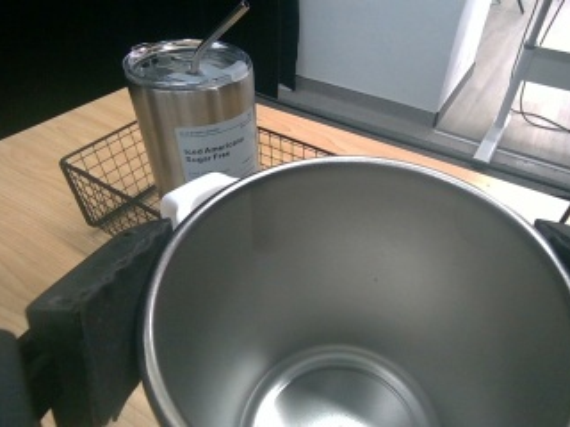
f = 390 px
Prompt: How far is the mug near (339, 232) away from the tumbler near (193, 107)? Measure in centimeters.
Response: My estimate is 18.6 cm.

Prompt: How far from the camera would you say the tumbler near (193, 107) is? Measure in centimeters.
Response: 25.7 cm, roughly.

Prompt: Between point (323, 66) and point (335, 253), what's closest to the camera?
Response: That would be point (335, 253).

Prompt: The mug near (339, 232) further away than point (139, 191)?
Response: No.

